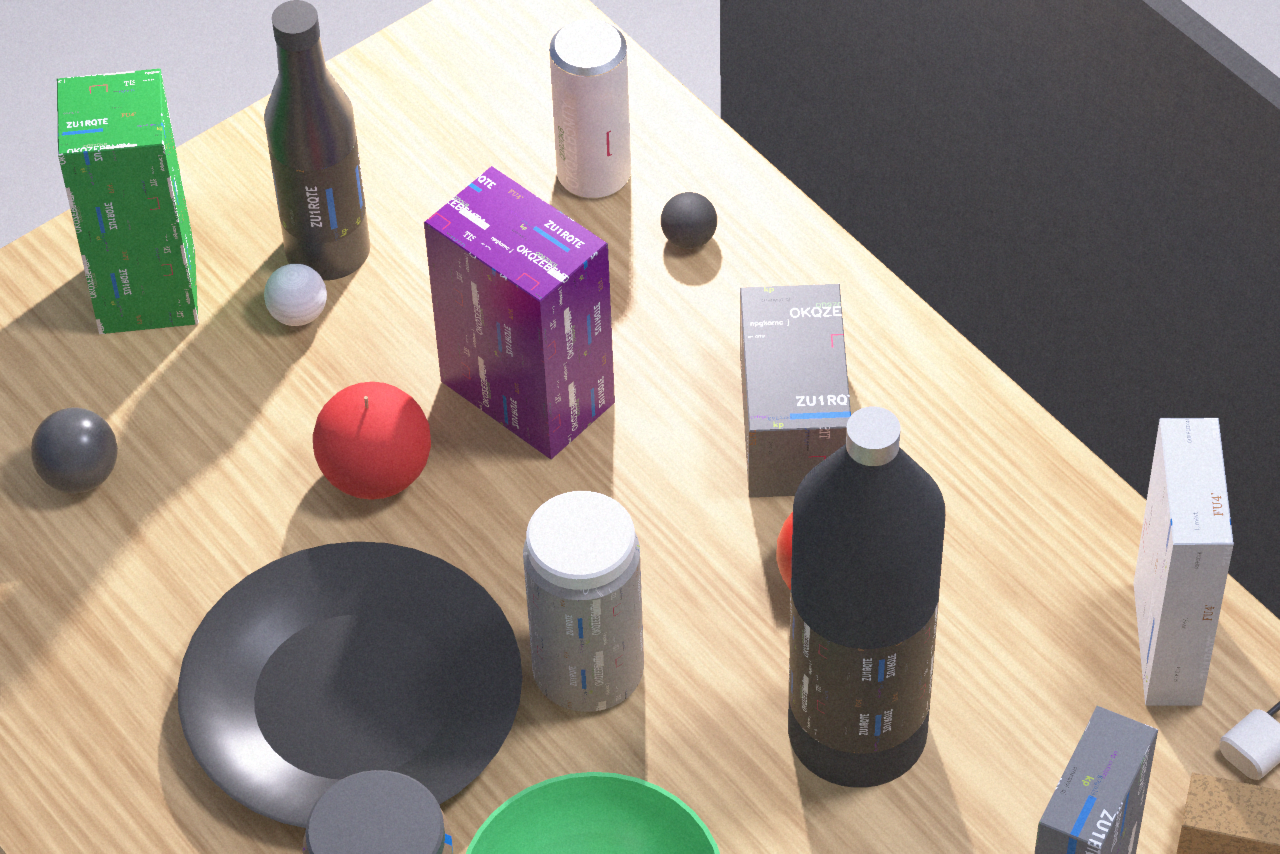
- How far apart are the surface at (461,637) and the ball at (295,294) in real space, point to point (meters)? Return JSON.
- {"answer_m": 0.29}
- What's the depth to the surface at (309,511) (meters)? Return JSON.
- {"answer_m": 2.29}
- I need to know if the jar at (584,601) is closer than 5 metres to the camera. Return JSON.
- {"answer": true}
- depth of the bottle at (314,152)
Give it in meters. Return JSON.
- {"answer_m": 2.31}
